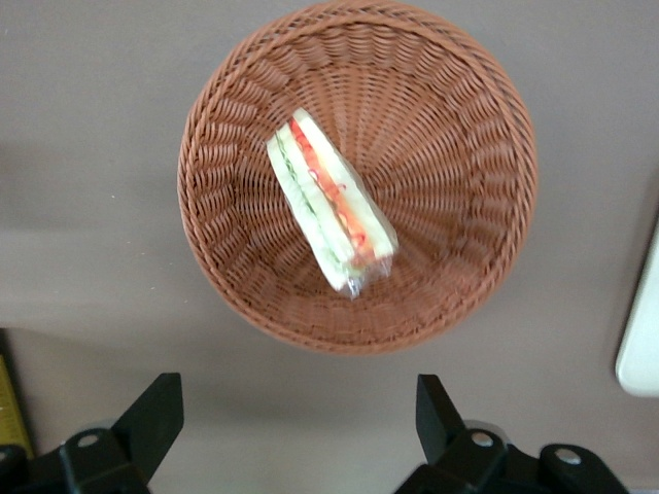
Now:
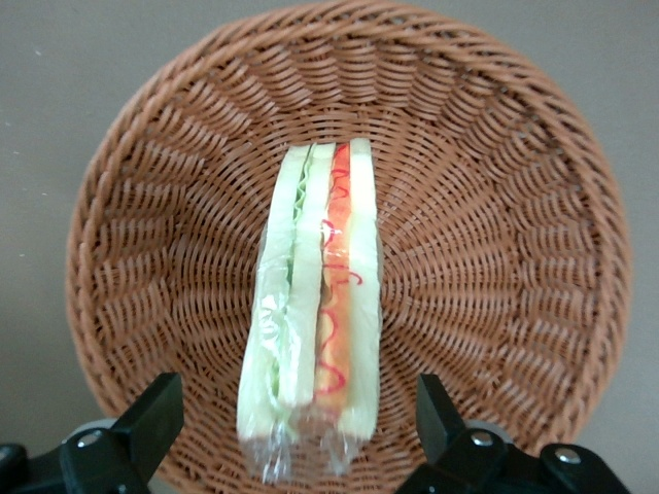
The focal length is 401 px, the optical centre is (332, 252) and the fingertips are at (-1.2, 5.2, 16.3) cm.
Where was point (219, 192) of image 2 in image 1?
[253, 160]
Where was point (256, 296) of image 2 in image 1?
[301, 227]
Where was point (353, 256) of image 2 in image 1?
[334, 177]
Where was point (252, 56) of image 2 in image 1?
[246, 71]
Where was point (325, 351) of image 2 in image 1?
[349, 230]
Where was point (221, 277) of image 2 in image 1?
[272, 215]
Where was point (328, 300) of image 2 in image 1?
[336, 206]
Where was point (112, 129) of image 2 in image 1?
[182, 148]
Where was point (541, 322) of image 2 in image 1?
[488, 173]
